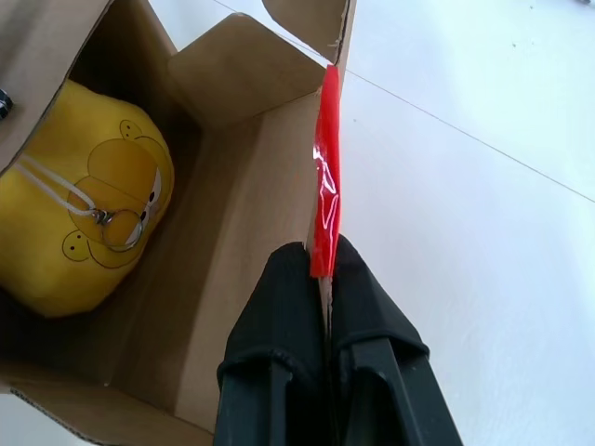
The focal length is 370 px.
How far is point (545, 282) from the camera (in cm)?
22.8
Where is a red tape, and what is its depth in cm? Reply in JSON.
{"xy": [326, 186], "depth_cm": 6.9}
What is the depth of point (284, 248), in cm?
8.0
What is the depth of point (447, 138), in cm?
26.2
